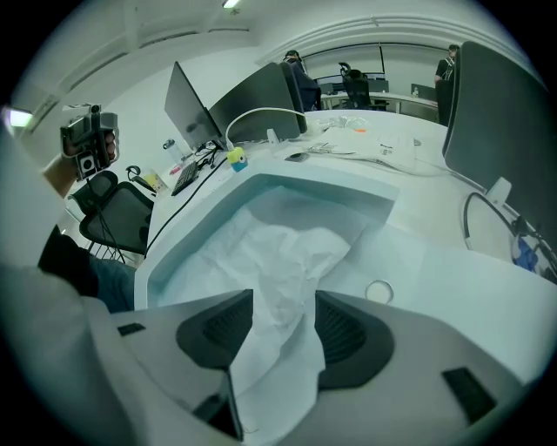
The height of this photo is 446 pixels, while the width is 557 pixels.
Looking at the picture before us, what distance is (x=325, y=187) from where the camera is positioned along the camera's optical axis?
0.14 m

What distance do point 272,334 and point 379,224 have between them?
174mm

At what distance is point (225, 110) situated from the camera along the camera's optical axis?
0.47 meters

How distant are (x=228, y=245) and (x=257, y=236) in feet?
0.17

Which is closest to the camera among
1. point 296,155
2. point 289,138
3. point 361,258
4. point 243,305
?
point 243,305

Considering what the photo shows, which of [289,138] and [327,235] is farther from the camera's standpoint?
[289,138]

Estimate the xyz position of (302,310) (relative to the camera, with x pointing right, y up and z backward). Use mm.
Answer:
(22, -83, -114)

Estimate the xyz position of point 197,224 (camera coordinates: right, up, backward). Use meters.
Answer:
(-0.116, 0.001, -0.166)

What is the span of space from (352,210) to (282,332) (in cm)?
16.6

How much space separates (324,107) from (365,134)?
3767 millimetres

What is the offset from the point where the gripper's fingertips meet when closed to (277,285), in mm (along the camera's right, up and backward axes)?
(4, -13, -30)

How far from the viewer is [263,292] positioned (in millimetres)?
137

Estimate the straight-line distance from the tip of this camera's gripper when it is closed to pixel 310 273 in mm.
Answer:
46

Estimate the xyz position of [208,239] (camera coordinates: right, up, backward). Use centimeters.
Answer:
(-12.6, -2.6, -21.4)

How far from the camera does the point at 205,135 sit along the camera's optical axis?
52.3cm

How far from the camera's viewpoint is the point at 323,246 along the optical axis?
142 millimetres

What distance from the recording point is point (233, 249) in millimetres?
189

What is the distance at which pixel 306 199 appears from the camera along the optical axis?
199 millimetres

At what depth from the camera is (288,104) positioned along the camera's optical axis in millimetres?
306

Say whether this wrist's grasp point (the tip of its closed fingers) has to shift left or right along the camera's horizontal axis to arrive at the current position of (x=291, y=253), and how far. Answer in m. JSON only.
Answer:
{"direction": "right", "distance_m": 0.021}

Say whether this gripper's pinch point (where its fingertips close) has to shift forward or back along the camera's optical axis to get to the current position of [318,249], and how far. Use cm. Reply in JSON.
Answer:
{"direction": "forward", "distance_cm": 3.5}

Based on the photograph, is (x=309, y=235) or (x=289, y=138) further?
(x=289, y=138)

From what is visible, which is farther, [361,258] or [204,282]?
[204,282]

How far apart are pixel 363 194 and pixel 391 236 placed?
0.07 metres

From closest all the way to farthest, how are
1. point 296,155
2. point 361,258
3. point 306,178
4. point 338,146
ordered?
1. point 361,258
2. point 306,178
3. point 338,146
4. point 296,155

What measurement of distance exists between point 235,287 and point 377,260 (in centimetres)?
16.8

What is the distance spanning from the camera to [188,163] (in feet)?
2.93
